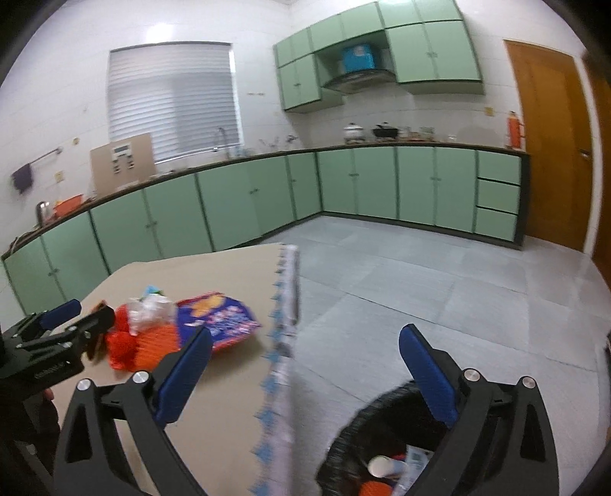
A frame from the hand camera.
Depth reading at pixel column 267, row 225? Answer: 2.19 m
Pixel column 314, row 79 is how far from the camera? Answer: 2.10 m
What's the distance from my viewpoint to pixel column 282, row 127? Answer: 2.65 m
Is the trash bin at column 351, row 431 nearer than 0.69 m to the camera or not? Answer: yes
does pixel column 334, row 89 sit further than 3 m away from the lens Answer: no
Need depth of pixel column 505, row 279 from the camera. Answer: 1.06 m
